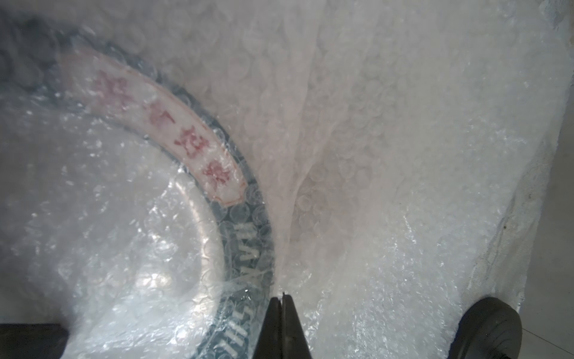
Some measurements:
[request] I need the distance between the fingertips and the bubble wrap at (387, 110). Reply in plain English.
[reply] The gap is 134 millimeters.
